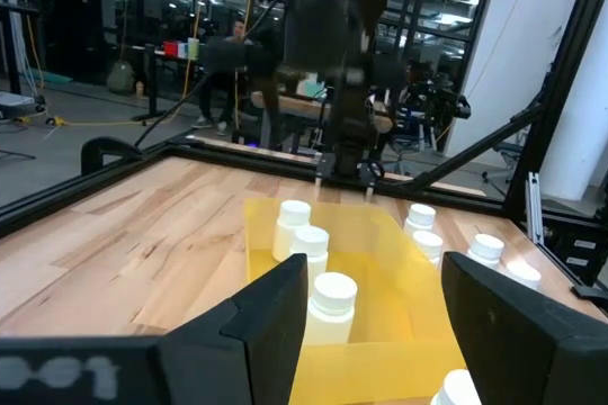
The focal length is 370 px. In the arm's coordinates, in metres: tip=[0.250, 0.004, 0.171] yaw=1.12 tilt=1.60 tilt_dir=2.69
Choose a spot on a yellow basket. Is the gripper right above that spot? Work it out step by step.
Yellow basket: at (396, 358)
Spot straight below the gripper: below the image
Offset right in the image ~ 0.051 m
Offset up in the image ~ 0.118 m
Image right, in the arm's axes = (cos(yaw), sin(yaw)) = (cos(1.12), sin(1.12)) = (0.436, 0.900)
Image up, in the arm's axes = (-sin(yaw), cos(yaw)) = (-0.900, 0.436)
Move = offset right * image right + offset up * image up = 0.051 * (0.436, 0.900) + 0.118 * (-0.900, 0.436) = (-0.084, 0.097) m
New position = tip + move = (0.250, 0.004) + (-0.084, 0.097) = (0.166, 0.101) m
Distance to move = sqrt((-0.084)**2 + 0.097**2) = 0.128 m
Lined up (within 0.02 m)? 0.128 >= 0.02, so no
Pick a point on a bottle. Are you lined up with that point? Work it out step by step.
Bottle: at (332, 302)
Spot straight below the gripper: below the image
Offset right in the image ~ -0.001 m
Offset up in the image ~ 0.146 m
Image right, in the arm's axes = (cos(yaw), sin(yaw)) = (cos(1.12), sin(1.12)) = (0.436, 0.900)
Image up, in the arm's axes = (-sin(yaw), cos(yaw)) = (-0.900, 0.436)
Move = offset right * image right + offset up * image up = -0.001 * (0.436, 0.900) + 0.146 * (-0.900, 0.436) = (-0.132, 0.063) m
New position = tip + move = (0.250, 0.004) + (-0.132, 0.063) = (0.118, 0.067) m
Distance to move = sqrt((-0.132)**2 + 0.063**2) = 0.146 m
Lined up (within 0.02 m)? 0.146 >= 0.02, so no
